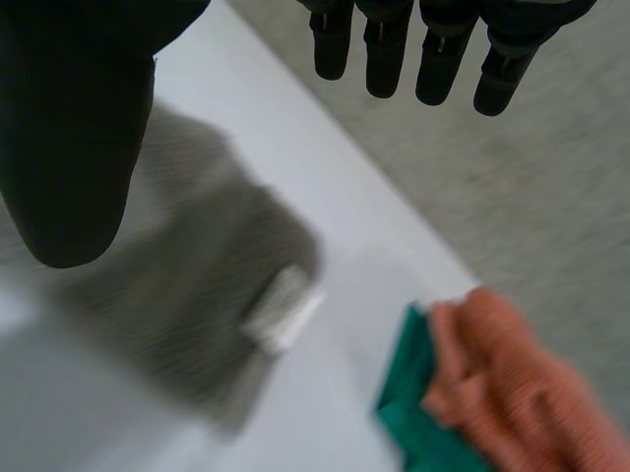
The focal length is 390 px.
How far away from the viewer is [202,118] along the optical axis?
38.3 cm

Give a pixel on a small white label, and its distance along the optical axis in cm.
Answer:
(283, 310), 30.0 cm

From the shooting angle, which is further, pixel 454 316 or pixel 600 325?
pixel 600 325

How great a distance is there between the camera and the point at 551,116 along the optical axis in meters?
0.541

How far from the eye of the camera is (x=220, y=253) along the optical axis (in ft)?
0.959

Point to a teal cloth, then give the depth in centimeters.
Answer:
(413, 393), 28.5 centimeters

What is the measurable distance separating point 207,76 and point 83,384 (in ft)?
1.189

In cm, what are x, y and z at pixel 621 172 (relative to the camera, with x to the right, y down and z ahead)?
(42.9, -8.3, 53.1)

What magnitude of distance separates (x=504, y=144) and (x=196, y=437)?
1.853 ft

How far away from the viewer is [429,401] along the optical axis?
25.6 centimetres

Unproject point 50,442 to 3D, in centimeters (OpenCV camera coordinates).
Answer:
(-11.0, 8.9, 16.2)

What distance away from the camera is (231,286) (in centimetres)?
28.0

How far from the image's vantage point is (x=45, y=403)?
0.554 ft

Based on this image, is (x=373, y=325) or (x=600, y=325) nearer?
(x=373, y=325)

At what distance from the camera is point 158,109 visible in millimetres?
344

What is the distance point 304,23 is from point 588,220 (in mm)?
534

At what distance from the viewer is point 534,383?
0.717ft

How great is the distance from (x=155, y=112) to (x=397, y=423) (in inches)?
12.54
